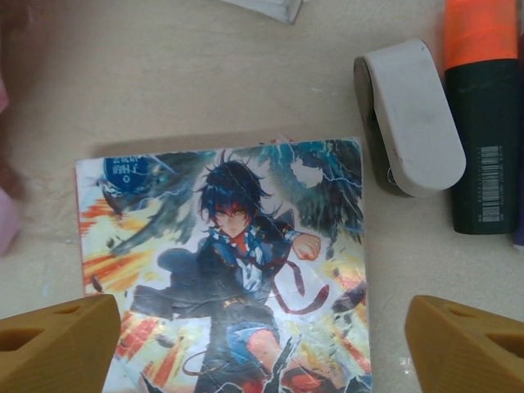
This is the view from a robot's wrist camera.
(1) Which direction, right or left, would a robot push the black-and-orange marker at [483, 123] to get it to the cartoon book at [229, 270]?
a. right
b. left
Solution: b. left
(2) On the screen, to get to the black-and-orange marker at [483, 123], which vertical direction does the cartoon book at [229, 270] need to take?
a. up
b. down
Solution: a. up
